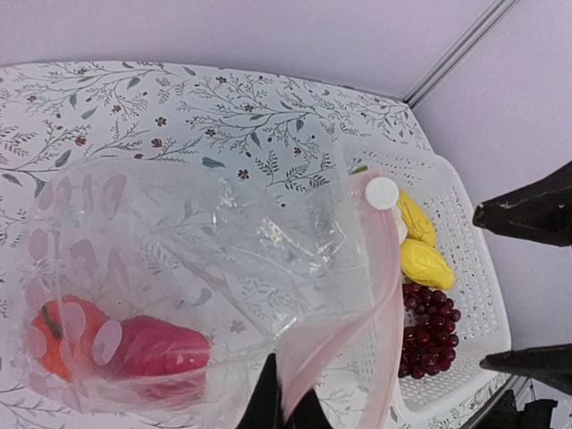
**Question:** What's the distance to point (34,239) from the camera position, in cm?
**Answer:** About 25.9 cm

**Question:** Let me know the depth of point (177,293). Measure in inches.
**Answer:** About 12.1 in

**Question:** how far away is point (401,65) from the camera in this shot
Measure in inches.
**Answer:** About 24.6 in

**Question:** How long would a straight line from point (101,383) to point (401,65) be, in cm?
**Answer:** About 79.1 cm

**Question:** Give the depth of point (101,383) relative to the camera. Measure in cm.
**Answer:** About 22.7 cm

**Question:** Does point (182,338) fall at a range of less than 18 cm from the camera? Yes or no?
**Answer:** No

